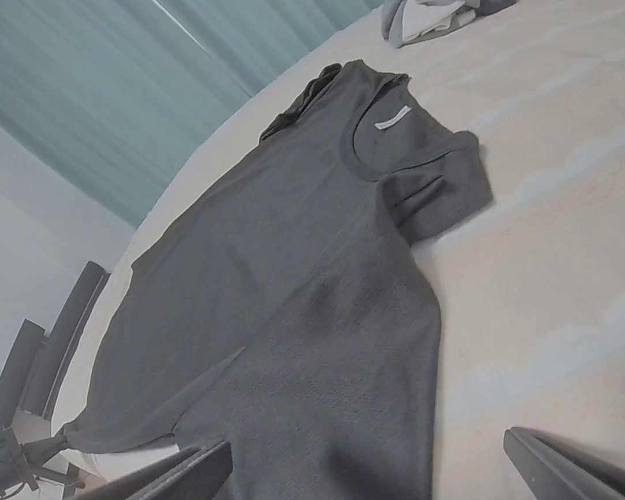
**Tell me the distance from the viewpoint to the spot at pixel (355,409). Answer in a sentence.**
The spot at pixel (355,409) sits about 11cm away.

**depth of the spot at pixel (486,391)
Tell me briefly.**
8cm, roughly.

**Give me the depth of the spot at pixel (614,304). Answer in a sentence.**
It's 7cm away.

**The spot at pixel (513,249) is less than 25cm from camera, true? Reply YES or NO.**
YES.

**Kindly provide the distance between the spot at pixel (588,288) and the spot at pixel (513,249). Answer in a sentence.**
It's about 3cm.

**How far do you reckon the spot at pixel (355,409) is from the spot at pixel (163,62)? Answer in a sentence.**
That's roughly 202cm.

